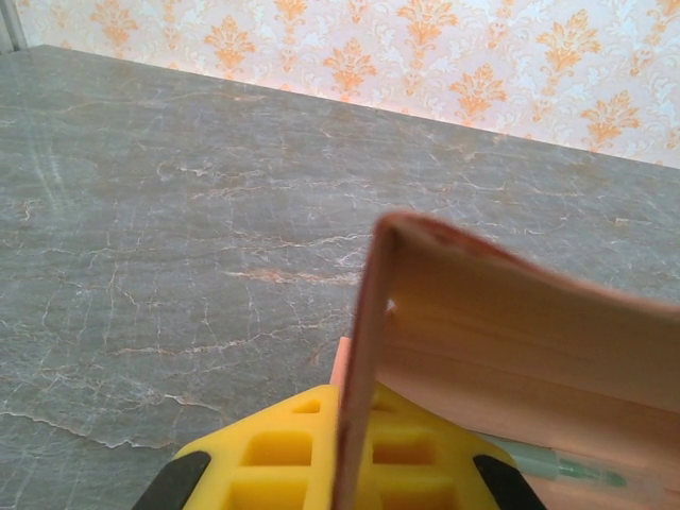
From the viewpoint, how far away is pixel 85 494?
0.459ft

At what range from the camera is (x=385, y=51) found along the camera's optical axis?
1.469 feet

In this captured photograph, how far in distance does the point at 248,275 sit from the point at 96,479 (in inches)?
4.62

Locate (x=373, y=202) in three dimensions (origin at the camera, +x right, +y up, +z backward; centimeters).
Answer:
(2.9, 4.0, -31.4)

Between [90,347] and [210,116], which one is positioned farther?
[210,116]

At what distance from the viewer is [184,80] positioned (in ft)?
1.532

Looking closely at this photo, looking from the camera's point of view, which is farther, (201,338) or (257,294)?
(257,294)

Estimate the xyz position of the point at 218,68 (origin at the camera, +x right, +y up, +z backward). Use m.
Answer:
(-0.139, 0.223, -0.494)

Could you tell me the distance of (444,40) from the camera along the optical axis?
0.431 metres

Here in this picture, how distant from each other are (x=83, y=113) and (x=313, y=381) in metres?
0.334

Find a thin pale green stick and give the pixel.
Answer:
(553, 464)

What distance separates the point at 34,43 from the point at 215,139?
0.362 meters

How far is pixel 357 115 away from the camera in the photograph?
450 millimetres

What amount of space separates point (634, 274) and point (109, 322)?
32.4 centimetres

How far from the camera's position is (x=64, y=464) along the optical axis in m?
0.146

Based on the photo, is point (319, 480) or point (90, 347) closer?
point (319, 480)

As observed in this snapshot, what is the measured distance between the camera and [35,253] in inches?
8.88

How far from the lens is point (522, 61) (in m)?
0.428
